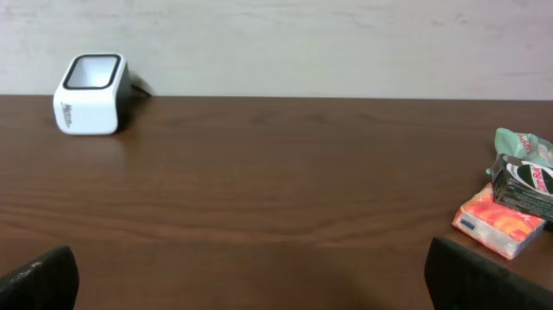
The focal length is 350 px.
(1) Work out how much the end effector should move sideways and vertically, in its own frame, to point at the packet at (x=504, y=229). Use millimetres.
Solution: 228 mm to the right; 117 mm down
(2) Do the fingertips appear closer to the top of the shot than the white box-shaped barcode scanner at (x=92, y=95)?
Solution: no
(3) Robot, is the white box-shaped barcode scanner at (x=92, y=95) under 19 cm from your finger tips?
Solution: no
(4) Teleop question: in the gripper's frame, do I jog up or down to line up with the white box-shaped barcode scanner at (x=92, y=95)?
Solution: down
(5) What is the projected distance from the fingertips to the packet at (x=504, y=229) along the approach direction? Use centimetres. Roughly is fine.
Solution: approximately 17 cm
